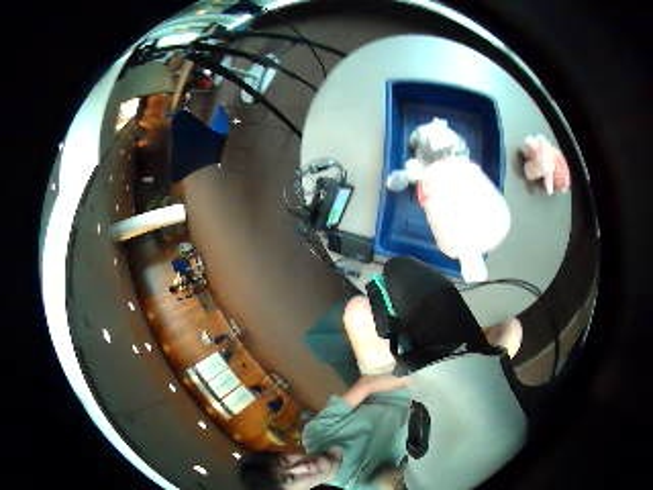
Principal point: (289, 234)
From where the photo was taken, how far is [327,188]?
41.5 cm

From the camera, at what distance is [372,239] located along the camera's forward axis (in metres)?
0.402

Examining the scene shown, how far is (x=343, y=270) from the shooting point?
0.498m

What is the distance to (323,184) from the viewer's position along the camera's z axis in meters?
0.424

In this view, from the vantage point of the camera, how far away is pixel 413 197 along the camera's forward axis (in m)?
0.310

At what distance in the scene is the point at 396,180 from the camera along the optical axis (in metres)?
0.254

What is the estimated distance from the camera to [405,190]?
0.318 m

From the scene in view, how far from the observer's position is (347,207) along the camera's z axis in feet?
1.428

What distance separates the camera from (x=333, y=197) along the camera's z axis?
1.343ft
